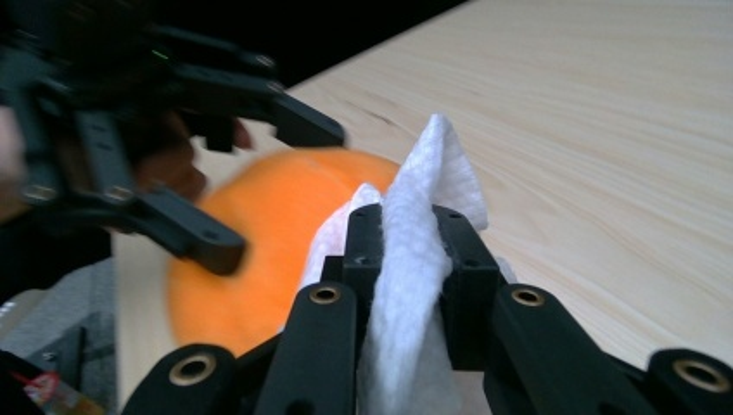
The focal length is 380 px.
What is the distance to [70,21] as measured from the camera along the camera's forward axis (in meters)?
0.144

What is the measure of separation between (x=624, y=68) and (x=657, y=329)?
25.3cm

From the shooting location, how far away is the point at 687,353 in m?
0.057

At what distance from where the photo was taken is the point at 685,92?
0.890 feet

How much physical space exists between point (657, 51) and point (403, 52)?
26.8 centimetres

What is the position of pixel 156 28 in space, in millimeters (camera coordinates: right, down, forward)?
(-101, -86, 179)

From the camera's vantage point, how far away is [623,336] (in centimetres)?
15.9

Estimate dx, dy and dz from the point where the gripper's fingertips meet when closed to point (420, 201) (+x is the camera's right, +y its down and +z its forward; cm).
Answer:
(0.5, -0.8, -1.7)

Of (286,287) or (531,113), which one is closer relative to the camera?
(286,287)

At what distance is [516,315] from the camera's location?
0.204ft

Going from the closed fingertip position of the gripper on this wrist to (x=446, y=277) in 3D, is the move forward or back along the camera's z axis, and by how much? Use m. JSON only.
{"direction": "back", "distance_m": 0.035}

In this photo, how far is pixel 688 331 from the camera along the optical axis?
0.154 metres

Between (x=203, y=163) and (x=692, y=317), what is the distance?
0.406 metres

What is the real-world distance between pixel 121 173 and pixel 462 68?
1.170ft

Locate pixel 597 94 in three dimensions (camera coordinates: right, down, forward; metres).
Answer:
(0.185, -0.091, 0.299)

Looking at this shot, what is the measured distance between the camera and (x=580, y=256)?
0.194m

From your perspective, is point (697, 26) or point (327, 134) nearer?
point (327, 134)

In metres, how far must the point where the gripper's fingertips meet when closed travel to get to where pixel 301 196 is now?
0.032

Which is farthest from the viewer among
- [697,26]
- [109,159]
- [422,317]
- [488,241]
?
[697,26]

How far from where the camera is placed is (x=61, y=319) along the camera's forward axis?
1308mm

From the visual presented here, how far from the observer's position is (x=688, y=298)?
16.4cm

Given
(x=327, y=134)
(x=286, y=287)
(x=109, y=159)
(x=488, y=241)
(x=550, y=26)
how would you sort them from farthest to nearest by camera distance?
(x=550, y=26), (x=488, y=241), (x=327, y=134), (x=109, y=159), (x=286, y=287)

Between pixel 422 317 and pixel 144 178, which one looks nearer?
pixel 422 317

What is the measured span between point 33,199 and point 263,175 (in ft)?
0.238

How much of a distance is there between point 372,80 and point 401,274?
0.403 metres

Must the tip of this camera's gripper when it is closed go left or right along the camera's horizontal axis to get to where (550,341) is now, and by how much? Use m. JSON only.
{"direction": "right", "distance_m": 0.019}

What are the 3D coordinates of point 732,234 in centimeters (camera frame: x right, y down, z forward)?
(17.7, 1.3, 18.1)
